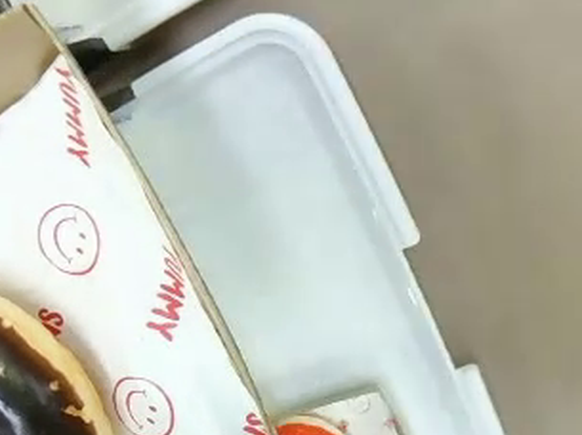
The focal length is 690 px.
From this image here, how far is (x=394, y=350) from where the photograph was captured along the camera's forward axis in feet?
1.608

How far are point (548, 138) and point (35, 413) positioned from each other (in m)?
0.396

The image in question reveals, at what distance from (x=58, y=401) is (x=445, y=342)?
39.0 cm

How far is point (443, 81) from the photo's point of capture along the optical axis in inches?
17.54

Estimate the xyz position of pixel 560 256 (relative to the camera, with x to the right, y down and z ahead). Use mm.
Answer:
(190, 24, 464)

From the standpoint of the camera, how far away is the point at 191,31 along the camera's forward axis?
0.453 m

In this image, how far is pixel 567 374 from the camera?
48.5cm

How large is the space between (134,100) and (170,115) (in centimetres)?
2.7

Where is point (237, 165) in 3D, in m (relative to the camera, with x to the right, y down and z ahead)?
(-0.036, -0.036, 0.469)

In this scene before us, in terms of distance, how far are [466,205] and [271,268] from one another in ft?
0.467

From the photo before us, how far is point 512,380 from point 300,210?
0.666 feet

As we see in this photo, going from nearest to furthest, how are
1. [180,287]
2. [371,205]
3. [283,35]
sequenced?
[180,287], [283,35], [371,205]

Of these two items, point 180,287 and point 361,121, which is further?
point 361,121

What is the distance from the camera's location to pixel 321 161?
462mm

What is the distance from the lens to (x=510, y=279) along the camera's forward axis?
0.473 m

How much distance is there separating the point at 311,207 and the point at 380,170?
0.190ft

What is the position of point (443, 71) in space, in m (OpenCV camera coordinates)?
(0.101, -0.097, 0.443)

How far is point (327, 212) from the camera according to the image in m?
0.470

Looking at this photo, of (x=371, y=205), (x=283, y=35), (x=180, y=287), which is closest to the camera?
(x=180, y=287)

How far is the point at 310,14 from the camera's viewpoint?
17.51 inches

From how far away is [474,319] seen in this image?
0.484 meters

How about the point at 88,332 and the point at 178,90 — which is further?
the point at 178,90

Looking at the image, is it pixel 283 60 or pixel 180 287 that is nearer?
pixel 180 287
